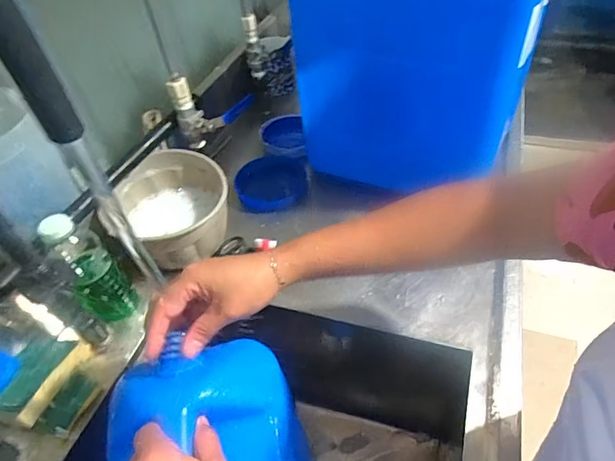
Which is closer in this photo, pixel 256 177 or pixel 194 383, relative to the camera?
pixel 194 383

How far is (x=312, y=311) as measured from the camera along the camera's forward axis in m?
0.597

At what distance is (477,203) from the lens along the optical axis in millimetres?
373

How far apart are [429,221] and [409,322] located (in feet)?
0.739

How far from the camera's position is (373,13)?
1.649ft

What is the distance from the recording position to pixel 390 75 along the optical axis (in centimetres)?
57.8

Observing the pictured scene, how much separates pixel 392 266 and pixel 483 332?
223 millimetres

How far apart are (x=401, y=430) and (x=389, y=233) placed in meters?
0.563

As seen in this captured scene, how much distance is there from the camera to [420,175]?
27.82 inches

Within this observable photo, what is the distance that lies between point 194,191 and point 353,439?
1.765ft

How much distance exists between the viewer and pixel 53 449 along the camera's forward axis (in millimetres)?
522

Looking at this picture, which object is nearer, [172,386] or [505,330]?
[172,386]

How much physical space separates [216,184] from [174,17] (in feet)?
1.333

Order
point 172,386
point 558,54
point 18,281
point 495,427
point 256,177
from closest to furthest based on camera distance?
point 172,386, point 495,427, point 18,281, point 256,177, point 558,54

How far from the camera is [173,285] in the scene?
38.5cm

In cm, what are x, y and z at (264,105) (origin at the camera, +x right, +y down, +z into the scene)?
(-9.0, -27.2, 94.4)

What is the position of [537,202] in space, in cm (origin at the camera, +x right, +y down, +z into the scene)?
(20.4, -2.5, 35.9)

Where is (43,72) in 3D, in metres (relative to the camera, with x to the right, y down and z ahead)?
(-0.132, -0.080, 0.231)

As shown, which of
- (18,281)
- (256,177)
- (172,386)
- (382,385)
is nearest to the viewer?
(172,386)

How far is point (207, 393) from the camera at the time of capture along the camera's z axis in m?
0.377

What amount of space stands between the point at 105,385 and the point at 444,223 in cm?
46.2

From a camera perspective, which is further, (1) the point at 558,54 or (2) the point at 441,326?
(1) the point at 558,54

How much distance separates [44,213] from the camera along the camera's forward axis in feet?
1.918
